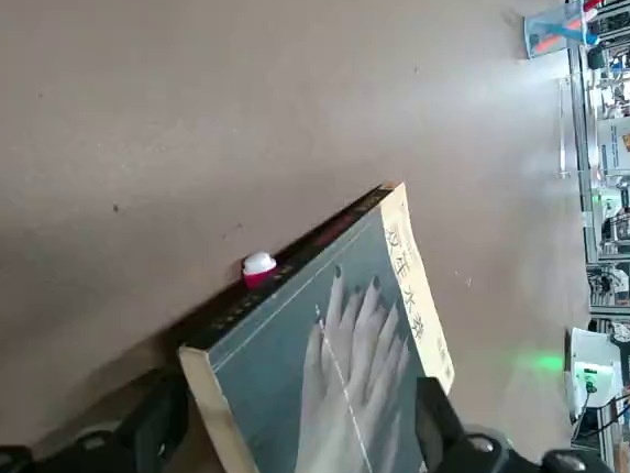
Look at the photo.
<question>Is the spot at (388,322) at a shallower depth than the spot at (184,360)? (yes/no)</question>
<answer>No</answer>
<question>I'm trying to figure out how much farther back the spot at (128,100) is than the spot at (51,136). Any idea? Roughly is fine. Answer in a sentence.</question>
<answer>The gap is 22 millimeters.</answer>
<question>Checking: how far is the spot at (378,422) from my camera right now? Roughly is fine. Answer in a sentence.</question>
<answer>It's 226 millimeters away.</answer>
<question>Please report the distance between the lens and the spot at (439,426). Roughly is fine. Tell me briefly.</question>
<answer>106 millimeters from the camera.</answer>
<question>what depth is the spot at (263,211) at
Roughly is fine. Tell me briefly.</question>
<answer>207 millimeters or so.</answer>
